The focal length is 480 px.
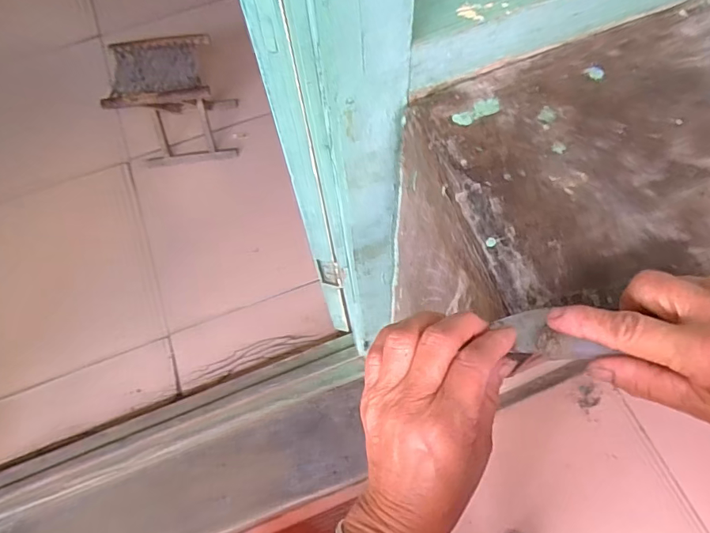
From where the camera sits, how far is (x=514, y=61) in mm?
380

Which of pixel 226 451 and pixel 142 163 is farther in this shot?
pixel 142 163

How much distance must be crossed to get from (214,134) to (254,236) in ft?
1.092

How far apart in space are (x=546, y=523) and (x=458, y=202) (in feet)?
3.367

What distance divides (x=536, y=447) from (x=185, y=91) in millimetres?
1210

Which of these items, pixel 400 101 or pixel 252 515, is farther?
pixel 252 515

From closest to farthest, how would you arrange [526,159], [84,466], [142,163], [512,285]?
1. [512,285]
2. [526,159]
3. [84,466]
4. [142,163]

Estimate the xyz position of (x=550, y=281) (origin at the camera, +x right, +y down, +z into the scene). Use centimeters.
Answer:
(12.8, 1.0, 31.1)

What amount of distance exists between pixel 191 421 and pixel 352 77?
2.991 feet

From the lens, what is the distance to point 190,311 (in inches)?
48.86

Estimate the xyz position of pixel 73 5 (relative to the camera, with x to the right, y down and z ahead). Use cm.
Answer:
(-92.8, -86.1, 156.5)

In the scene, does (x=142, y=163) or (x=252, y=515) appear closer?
(x=252, y=515)

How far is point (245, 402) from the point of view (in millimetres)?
1086

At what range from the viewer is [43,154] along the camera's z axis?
4.613 ft

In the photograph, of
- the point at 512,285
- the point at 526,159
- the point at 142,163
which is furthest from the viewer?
the point at 142,163

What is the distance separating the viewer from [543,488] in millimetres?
1085

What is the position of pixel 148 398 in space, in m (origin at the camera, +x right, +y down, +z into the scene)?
(-0.490, 0.314, 1.127)

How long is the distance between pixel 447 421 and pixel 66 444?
1.115 m

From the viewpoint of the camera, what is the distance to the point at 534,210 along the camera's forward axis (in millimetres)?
332

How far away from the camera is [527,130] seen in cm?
35.6

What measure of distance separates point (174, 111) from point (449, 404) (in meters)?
1.367

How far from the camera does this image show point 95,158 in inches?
56.50

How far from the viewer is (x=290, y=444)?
1125mm
